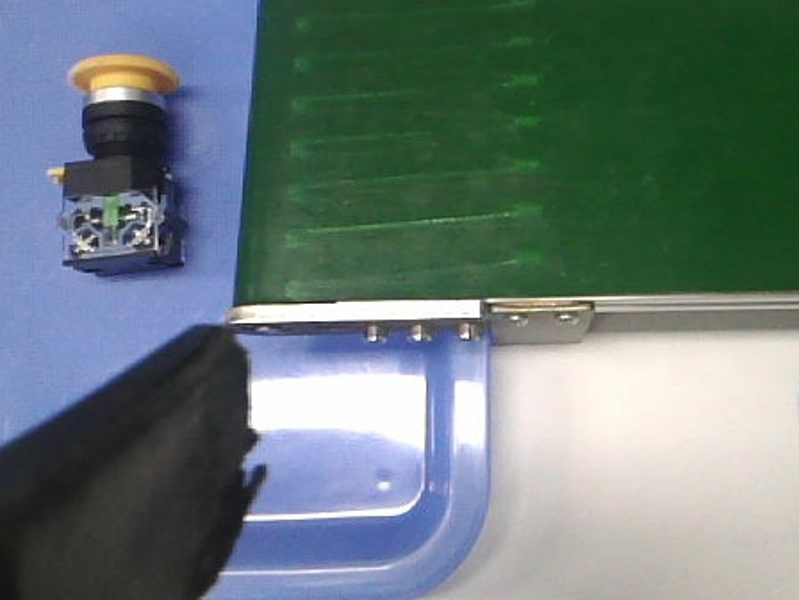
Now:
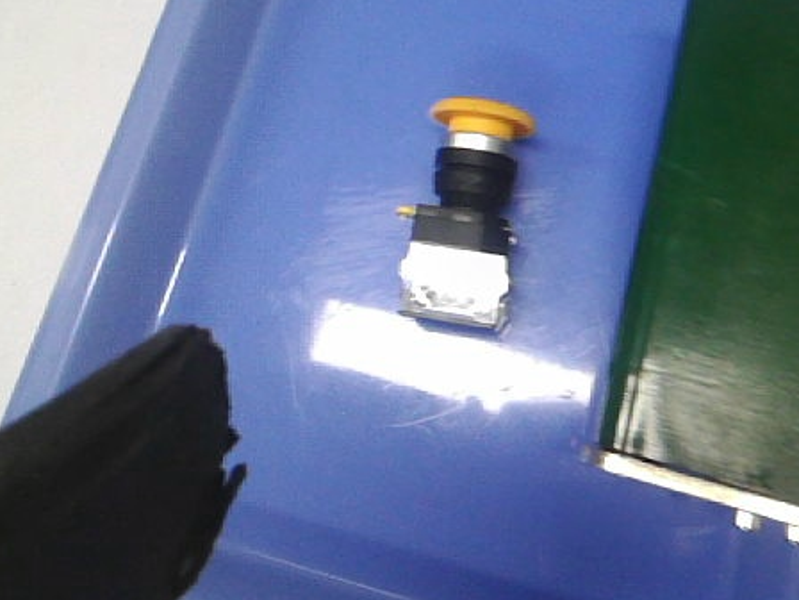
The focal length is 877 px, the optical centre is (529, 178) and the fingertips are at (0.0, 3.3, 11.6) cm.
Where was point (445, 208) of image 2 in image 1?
[93, 161]
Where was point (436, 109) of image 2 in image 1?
[71, 76]
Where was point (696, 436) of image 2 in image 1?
[323, 274]
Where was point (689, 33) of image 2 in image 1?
out of view
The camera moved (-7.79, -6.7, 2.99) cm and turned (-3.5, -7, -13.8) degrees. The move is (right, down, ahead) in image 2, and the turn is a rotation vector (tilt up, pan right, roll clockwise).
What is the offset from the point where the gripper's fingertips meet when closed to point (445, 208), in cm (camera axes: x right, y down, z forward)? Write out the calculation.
Same point in image 1: (93, 161)
Lens distortion: small
Without the rotation = (93, 161) rotated by (3.5, 7, 13.8) degrees = (238, 23)
Parallax in x = 238 − 445 = -207 px
Pixels from centre = 238 − 529 = -291 px
Depth = (focal length × move right − pixels from centre × move ahead) / parallax = (877 × (-7.79) − (-291) × 2.99) / (-207) = (-6831.83 − (-870.09)) / (-207) = -5961.74 / (-207) = 28.8 cm
Right of the camera = (x − centre x) × depth / focal length = (445 − 529) × 28.8 / 877 = -2.8 cm
Down from the camera = (y − centre y) × depth / focal length = (208 − 178) × 28.8 / 877 = 1.0 cm
Offset = (right, down, depth) − fingertips = (-2.8, 1.0, 28.8) − (0.0, 3.3, 11.6) = (-2.8, -2.3, 17.2) cm
Between the fingers? no
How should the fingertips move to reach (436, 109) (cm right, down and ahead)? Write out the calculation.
Same point in image 1: (71, 76)
Lens distortion: small
Without the rotation = (71, 76) rotated by (3.5, 7, 13.8) degrees = (236, -62)
Parallax in x = 236 − 436 = -200 px
Pixels from centre = 236 − 529 = -293 px
Depth = (focal length × move right − pixels from centre × move ahead) / parallax = (877 × (-7.79) − (-293) × 2.99) / (-200) = (-6831.83 − (-876.07)) / (-200) = -5955.76 / (-200) = 29.8 cm
Right of the camera = (x − centre x) × depth / focal length = (436 − 529) × 29.8 / 877 = -3.2 cm
Down from the camera = (y − centre y) × depth / focal length = (109 − 178) × 29.8 / 877 = -2.3 cm
Offset = (right, down, depth) − fingertips = (-3.2, -2.3, 29.8) − (0.0, 3.3, 11.6) = (-3.2, -5.6, 18.2) cm
Between the fingers? no
